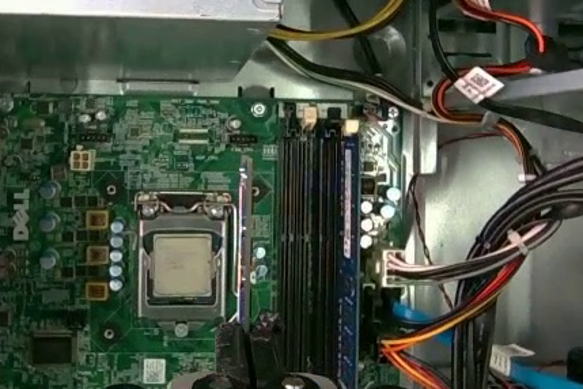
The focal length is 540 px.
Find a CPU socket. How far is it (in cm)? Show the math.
Position in the image: (185, 229)
Edge pixels: (185, 193), (185, 321)
Size in the image = 321 - 193 = 128 px
Real size ≈ 6.6 cm
Depth = focal length · real size / size in the image = 540 · 6.6 / 128 = 27.8 cm
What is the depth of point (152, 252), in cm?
27.6
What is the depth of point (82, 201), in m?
0.28
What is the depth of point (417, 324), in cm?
24.8
